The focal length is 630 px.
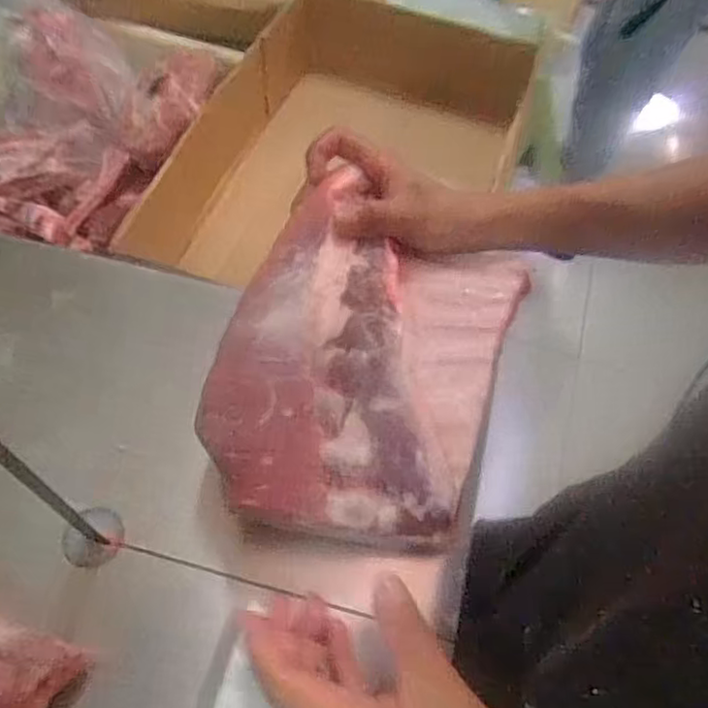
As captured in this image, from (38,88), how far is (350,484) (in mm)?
763

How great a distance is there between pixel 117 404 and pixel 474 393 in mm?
230

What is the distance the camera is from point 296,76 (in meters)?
1.04

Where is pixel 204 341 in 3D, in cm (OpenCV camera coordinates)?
(-10.3, -0.8, 43.7)

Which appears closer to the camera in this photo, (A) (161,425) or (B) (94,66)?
(A) (161,425)

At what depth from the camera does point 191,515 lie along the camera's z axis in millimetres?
377

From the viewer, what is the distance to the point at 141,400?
416mm

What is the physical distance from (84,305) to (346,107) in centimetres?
80.4

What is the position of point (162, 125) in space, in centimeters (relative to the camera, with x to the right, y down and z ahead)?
(-25.8, -30.8, 85.6)

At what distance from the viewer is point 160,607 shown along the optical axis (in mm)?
356

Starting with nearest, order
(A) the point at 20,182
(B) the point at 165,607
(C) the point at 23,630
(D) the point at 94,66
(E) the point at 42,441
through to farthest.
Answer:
(C) the point at 23,630 → (B) the point at 165,607 → (E) the point at 42,441 → (A) the point at 20,182 → (D) the point at 94,66

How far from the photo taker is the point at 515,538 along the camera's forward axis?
0.41m

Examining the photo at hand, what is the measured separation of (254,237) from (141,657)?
0.71 m

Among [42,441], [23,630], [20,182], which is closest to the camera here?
[23,630]

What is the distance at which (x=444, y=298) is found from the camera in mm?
445

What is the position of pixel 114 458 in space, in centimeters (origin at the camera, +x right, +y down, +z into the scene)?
(-14.8, 6.5, 39.4)

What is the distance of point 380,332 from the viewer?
39.0 centimetres

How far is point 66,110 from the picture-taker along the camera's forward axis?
2.809 ft

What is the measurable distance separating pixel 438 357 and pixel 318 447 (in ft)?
0.34

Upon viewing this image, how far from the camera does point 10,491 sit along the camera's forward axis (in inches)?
14.91

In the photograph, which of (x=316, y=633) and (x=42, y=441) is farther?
(x=42, y=441)

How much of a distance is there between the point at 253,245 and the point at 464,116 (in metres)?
0.52

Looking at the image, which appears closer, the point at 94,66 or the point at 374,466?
the point at 374,466
